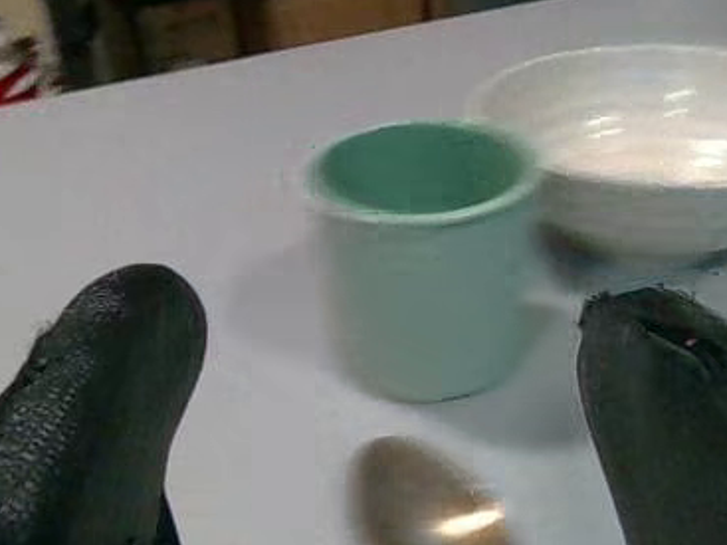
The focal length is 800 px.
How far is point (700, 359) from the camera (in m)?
0.075
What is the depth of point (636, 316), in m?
0.087
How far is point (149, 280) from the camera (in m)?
0.094
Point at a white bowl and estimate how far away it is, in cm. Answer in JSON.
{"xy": [678, 149], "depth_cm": 38.8}
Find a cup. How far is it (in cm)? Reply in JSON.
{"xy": [448, 341], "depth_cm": 27.2}
